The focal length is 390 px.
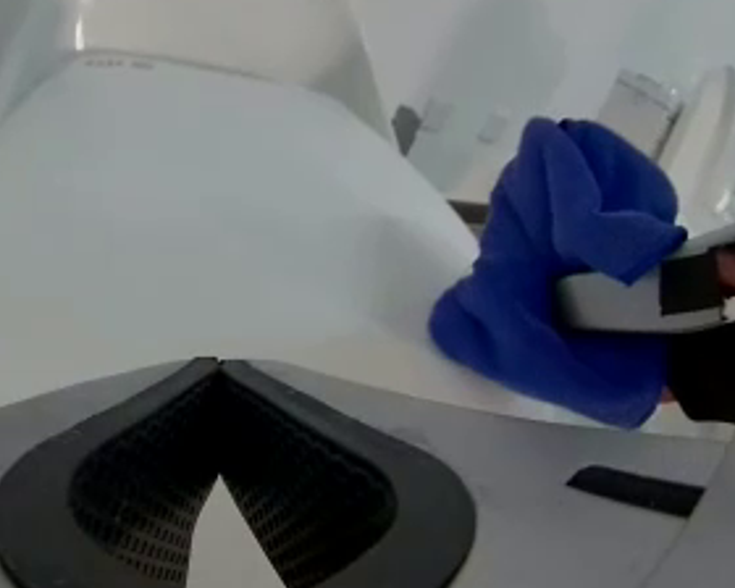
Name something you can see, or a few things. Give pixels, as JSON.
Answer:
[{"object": "cloth", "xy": [555, 258]}, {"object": "lid", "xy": [177, 237]}]

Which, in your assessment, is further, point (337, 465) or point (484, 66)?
point (484, 66)

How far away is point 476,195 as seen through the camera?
139.7 cm

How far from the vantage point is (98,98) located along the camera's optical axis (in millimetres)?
230

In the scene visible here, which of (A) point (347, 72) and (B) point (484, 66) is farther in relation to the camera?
(B) point (484, 66)

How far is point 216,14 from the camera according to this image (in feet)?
1.112

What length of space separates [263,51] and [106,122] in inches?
9.80

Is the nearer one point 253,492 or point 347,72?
point 253,492

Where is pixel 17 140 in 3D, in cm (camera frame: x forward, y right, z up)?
(18.1, -23.1, 9.3)

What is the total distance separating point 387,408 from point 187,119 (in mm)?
275

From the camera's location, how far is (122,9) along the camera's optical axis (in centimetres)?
27.1

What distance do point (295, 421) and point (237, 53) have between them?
0.439m

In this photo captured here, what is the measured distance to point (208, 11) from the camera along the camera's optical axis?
333 millimetres

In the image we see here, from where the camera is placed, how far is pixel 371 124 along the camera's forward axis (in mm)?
444

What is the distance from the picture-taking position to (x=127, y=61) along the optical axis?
0.267m

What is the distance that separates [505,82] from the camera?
3.506 ft

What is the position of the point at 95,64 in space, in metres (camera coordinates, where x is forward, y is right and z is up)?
(0.247, -0.229, 0.196)

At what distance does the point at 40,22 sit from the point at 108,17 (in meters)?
0.081
